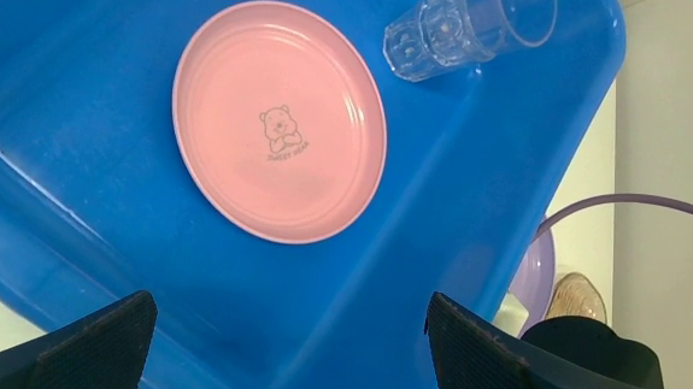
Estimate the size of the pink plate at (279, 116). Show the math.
True size ≈ 19.7 cm
Edges: (279, 3), (279, 241)
Apparent size = 241 − 3 = 238 px
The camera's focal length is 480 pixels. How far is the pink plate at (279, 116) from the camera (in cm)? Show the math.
Distance = focal length × true size / apparent size = 480 × 19.7 / 238 = 39.7 cm
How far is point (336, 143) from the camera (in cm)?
43.1
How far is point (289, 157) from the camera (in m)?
0.408
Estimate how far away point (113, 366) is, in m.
0.118
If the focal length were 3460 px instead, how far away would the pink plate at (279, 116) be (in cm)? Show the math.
Distance = focal length × true size / apparent size = 3460 × 19.7 / 238 = 286.4 cm
